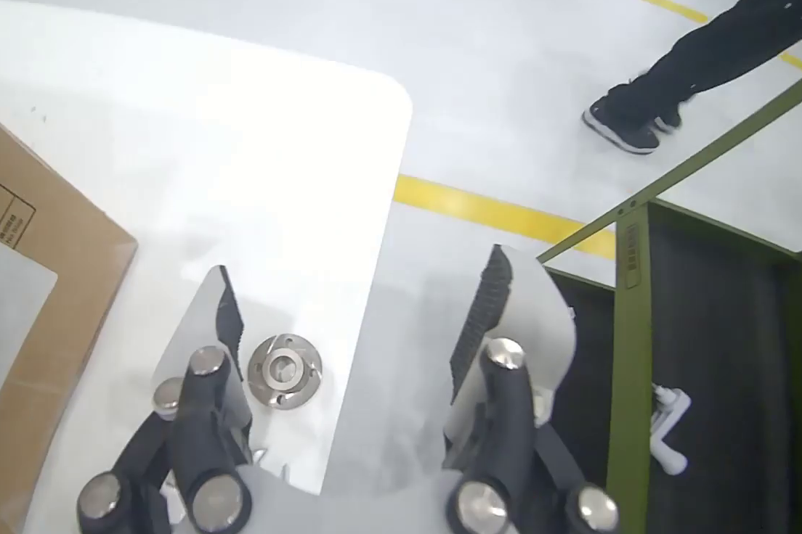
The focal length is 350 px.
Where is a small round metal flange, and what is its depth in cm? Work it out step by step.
Position in the image: (283, 371)
Edge pixels: (256, 399), (311, 345)
Size in pixels = √((311 - 256)² + (399 - 345)²) = 77 px
True size ≈ 5.6 cm
Distance = focal length × true size / size in pixels = 350 × 5.6 / 77 = 25.5 cm
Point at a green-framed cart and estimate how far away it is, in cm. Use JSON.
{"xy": [706, 348], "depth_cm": 50.6}
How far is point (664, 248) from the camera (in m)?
0.55
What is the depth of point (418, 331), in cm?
90.3
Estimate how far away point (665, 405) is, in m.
0.45
